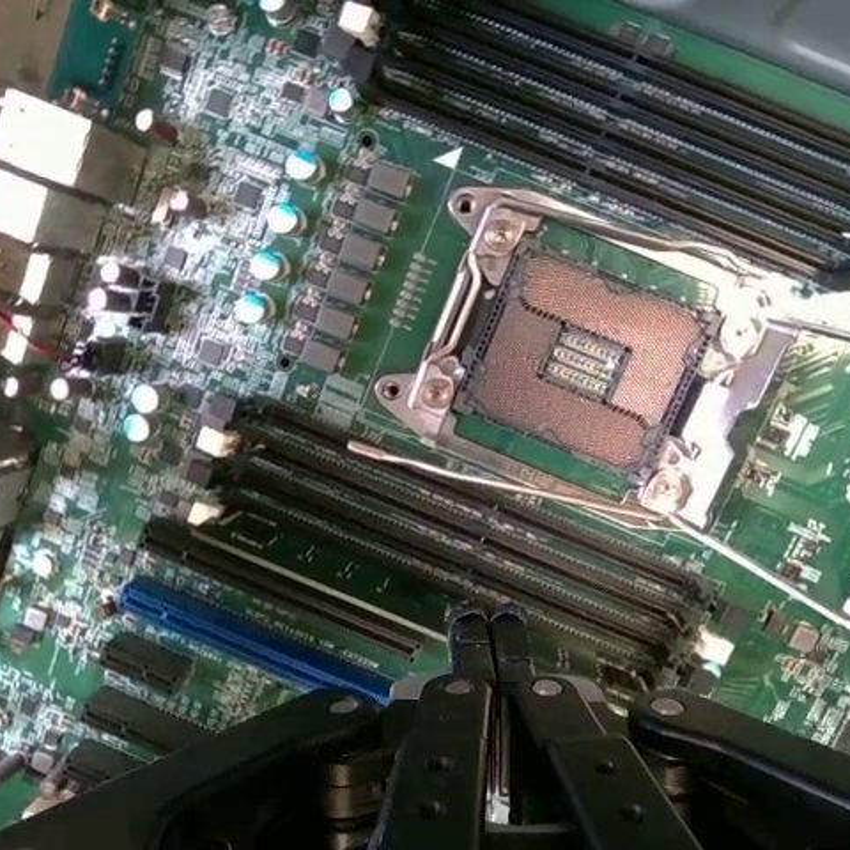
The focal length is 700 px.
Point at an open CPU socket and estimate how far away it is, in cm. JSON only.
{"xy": [581, 356], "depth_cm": 19.5}
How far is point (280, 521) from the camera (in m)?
0.204
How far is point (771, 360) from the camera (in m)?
0.178
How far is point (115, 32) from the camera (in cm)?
19.1
